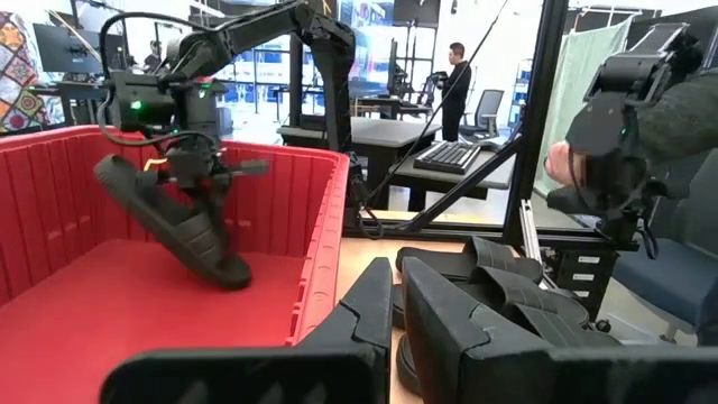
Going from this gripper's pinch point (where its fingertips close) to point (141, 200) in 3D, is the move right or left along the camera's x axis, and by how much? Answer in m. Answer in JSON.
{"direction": "left", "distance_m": 0.282}

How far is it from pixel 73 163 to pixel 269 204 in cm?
27.9

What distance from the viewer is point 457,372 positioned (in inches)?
2.47

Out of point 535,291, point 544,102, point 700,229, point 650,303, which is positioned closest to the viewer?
point 535,291

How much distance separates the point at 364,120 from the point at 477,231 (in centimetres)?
95.8

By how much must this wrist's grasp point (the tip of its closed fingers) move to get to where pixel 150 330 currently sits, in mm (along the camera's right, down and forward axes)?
(-255, 125, 308)

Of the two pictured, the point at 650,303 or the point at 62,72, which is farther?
the point at 62,72

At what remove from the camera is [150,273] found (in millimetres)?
521

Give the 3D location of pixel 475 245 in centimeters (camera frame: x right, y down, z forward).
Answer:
(20.2, 7.0, 64.6)

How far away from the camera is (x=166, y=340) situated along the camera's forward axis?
1.331ft

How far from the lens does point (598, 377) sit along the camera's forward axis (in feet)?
0.117

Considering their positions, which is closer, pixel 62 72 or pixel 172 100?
pixel 172 100

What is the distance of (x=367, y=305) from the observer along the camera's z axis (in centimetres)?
7.3

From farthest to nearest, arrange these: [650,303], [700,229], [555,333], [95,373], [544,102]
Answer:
[700,229]
[650,303]
[544,102]
[555,333]
[95,373]

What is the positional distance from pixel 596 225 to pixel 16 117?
276.77 inches

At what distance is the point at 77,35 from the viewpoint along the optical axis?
3.483 m

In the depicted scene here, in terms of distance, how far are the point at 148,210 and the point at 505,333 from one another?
0.484 metres

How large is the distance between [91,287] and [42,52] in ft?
13.854

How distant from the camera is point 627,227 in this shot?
0.782m

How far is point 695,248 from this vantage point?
157.7cm

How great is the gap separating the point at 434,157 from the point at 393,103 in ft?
8.570

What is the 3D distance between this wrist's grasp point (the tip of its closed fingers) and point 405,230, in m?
0.680

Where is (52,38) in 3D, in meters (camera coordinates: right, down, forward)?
(-2.927, -1.579, 3.397)

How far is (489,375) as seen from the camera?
5.1 centimetres

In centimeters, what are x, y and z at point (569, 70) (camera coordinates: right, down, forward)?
(223.1, -145.9, 386.9)

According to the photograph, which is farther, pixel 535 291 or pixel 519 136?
pixel 519 136

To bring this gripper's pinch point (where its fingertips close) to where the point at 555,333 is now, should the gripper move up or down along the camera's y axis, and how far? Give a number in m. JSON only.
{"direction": "down", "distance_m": 0.130}
